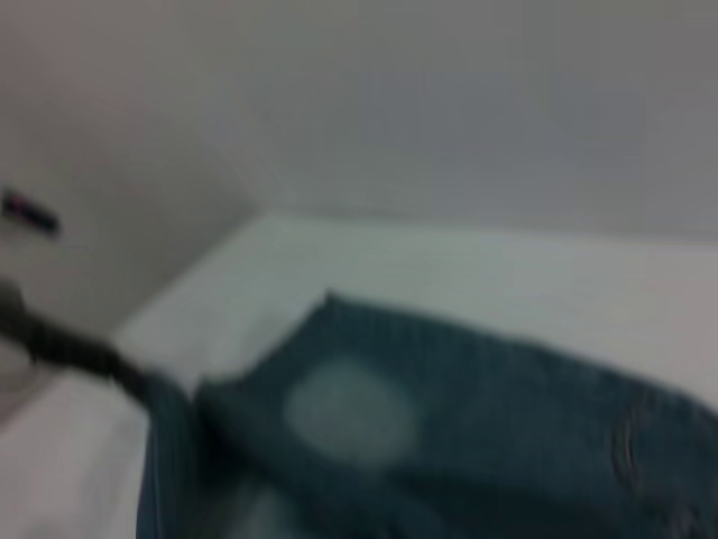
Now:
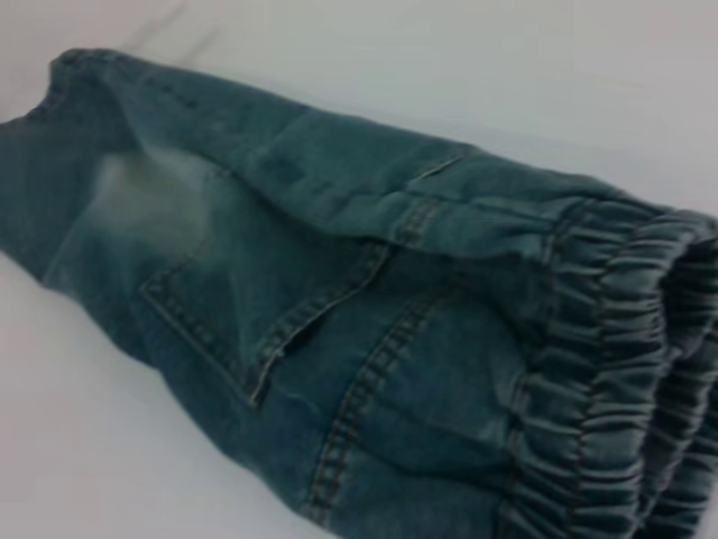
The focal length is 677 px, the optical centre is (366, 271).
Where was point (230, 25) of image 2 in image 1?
[440, 266]
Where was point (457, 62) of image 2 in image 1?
[619, 303]
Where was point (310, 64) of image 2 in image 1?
[500, 297]
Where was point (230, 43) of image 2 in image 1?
[439, 278]
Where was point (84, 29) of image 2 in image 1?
[329, 262]
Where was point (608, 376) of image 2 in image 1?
out of view
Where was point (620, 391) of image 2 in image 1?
out of view
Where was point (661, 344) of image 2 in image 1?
out of view
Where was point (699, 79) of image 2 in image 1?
out of view
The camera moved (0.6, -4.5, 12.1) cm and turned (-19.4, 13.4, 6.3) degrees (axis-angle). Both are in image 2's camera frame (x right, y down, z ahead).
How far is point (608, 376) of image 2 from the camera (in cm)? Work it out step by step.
In image 1: out of view, so can't triangulate
Estimated depth ≈ 20.8 cm
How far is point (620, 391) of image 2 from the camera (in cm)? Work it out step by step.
In image 1: out of view, so can't triangulate
Estimated depth ≈ 20.5 cm
